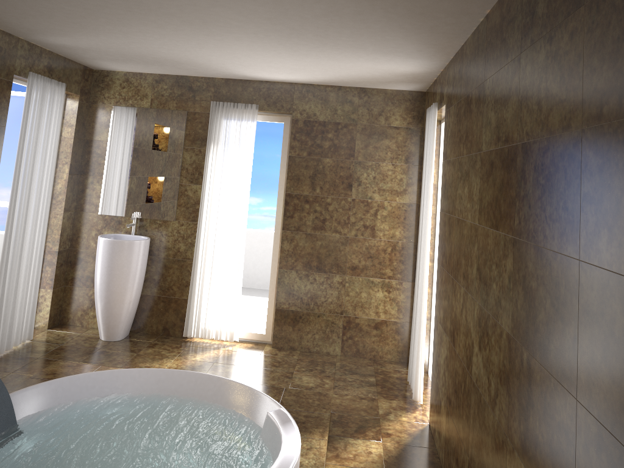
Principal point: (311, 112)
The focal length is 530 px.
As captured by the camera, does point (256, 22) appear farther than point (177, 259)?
No

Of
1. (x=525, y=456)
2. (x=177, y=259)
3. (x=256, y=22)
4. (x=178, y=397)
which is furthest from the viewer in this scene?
(x=177, y=259)

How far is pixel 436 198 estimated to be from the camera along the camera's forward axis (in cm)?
473

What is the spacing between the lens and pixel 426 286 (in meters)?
3.97

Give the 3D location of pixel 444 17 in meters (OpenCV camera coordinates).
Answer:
(0.71, -0.51, 2.84)

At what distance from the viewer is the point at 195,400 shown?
136 inches

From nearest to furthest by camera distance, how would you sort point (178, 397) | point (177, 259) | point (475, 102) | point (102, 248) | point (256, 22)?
1. point (475, 102)
2. point (256, 22)
3. point (178, 397)
4. point (102, 248)
5. point (177, 259)

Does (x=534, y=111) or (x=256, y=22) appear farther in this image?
(x=256, y=22)

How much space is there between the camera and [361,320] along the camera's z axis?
191 inches

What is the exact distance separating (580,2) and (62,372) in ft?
12.7

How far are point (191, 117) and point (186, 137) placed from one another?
20 centimetres

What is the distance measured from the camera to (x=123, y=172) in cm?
519

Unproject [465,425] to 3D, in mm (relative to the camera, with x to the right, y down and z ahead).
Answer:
(744, 1510, 2547)

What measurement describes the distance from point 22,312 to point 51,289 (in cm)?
54

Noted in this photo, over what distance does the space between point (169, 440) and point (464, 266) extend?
1.89m

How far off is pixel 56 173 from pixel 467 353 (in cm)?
408

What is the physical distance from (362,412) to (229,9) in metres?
2.88

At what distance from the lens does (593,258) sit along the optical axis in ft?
4.40

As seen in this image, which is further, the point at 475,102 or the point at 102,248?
the point at 102,248

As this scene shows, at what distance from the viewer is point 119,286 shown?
15.3 ft

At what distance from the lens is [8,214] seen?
4140 millimetres

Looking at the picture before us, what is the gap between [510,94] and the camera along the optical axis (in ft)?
7.16

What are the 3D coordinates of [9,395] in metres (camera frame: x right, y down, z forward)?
(-1.72, 1.60, 2.99)
